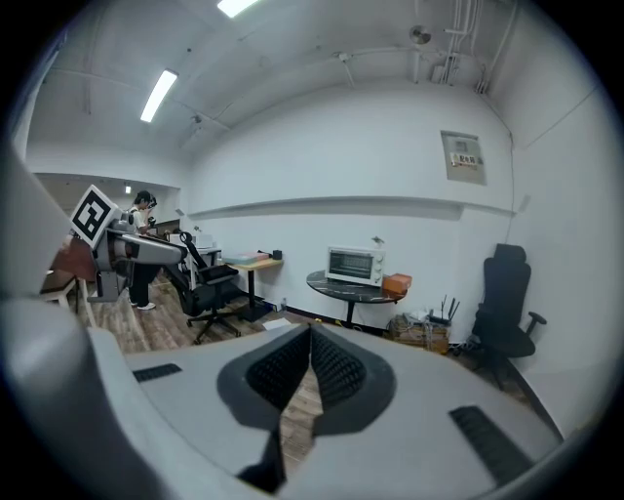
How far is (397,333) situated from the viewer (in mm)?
1139

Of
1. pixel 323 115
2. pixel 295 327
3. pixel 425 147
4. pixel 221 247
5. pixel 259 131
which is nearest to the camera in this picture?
pixel 295 327

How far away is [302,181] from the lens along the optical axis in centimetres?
157.9

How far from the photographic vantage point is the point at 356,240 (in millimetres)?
1529

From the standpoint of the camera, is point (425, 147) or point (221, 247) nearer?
point (425, 147)

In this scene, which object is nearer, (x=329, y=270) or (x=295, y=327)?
(x=295, y=327)

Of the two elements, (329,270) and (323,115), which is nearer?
(329,270)

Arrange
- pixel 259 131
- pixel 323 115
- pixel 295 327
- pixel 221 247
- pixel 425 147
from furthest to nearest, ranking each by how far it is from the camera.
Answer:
1. pixel 221 247
2. pixel 259 131
3. pixel 323 115
4. pixel 425 147
5. pixel 295 327

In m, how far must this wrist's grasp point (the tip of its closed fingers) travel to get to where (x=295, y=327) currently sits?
0.009

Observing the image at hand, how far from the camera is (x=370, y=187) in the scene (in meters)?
1.295

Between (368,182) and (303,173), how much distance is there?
733 millimetres

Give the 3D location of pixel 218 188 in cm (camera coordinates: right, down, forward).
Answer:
(-172.3, -112.3, 225.0)

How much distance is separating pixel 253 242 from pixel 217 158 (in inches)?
76.21

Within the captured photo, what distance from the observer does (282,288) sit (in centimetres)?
195.5

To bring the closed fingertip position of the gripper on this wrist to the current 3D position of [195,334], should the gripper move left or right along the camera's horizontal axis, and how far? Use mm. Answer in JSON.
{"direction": "left", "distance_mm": 1250}

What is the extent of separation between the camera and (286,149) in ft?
5.425

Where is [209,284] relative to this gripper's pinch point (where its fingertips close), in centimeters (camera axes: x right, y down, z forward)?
(-91.5, 23.7, 99.9)

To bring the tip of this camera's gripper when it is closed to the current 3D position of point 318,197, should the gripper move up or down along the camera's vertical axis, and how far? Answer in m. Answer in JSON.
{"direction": "up", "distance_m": 0.637}

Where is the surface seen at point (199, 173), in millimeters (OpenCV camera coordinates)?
(-2627, -1779, 2603)

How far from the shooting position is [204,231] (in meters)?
2.734

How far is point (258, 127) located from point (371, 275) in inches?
104.01

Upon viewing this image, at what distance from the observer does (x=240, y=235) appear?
2.237 metres

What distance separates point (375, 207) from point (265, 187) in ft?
4.576

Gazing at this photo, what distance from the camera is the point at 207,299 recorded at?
1162 mm

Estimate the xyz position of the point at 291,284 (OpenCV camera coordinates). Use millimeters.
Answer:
(-312, 438, 1890)

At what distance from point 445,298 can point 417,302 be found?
298 mm

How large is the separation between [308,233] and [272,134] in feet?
5.117
